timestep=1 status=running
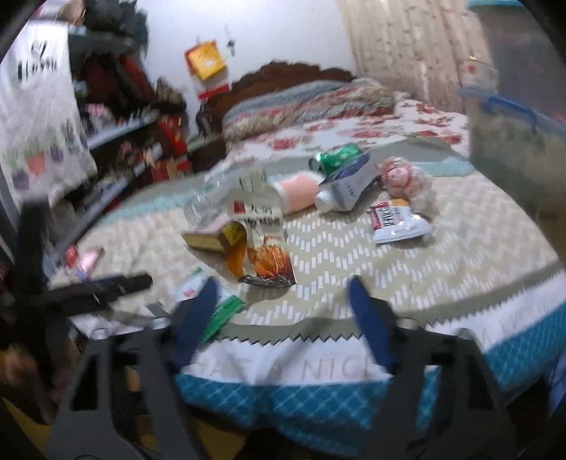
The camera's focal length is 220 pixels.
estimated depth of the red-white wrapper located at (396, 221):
0.242 meters.
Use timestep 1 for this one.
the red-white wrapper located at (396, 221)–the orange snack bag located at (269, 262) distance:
0.161 meters.
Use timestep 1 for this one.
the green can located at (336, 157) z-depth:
0.384 meters.
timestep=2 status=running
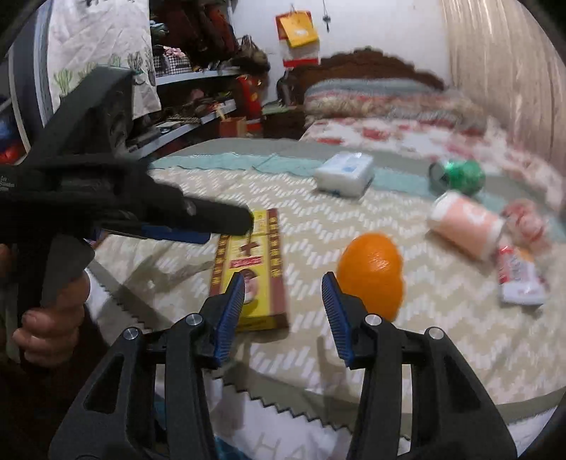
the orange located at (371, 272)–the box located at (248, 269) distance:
0.093 meters.
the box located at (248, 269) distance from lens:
0.165 meters.
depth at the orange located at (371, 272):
0.145 meters.
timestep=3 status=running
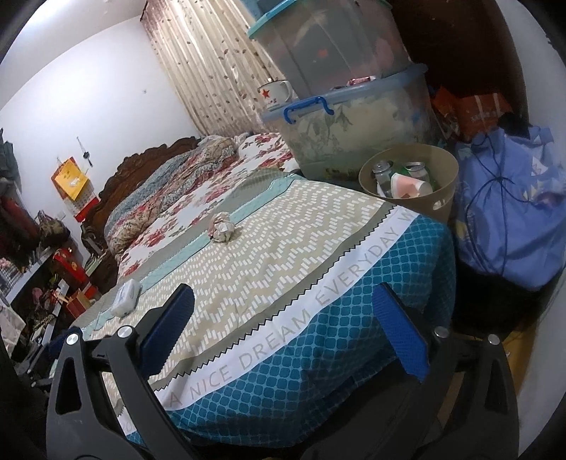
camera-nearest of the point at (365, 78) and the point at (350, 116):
The point at (365, 78).
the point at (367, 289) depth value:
0.217 meters.
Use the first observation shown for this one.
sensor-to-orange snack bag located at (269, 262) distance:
0.224 meters.
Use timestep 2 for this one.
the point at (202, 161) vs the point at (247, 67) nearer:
The point at (202, 161).
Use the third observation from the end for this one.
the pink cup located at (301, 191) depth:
0.317 meters.
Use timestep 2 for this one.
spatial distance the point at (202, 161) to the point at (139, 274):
0.329 meters.
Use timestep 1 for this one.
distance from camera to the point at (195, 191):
0.529 meters.
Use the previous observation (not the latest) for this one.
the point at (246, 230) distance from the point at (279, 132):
1.950 meters.
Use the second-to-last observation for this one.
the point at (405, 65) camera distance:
1.479 meters.
